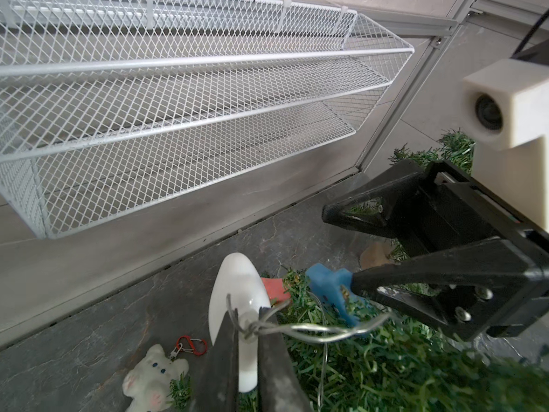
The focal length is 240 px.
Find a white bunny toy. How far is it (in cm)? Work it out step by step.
Pixel: (146, 386)
Opposite edges: (130, 371), (169, 393)
Size in pixels = √((169 − 130)² + (393 − 371)²) = 45 px
Real size ≈ 6.5 cm
Depth = focal length × real size / size in pixels = 240 × 6.5 / 45 = 34.7 cm
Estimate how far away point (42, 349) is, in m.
0.36
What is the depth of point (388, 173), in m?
0.19
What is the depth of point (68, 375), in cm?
34.6
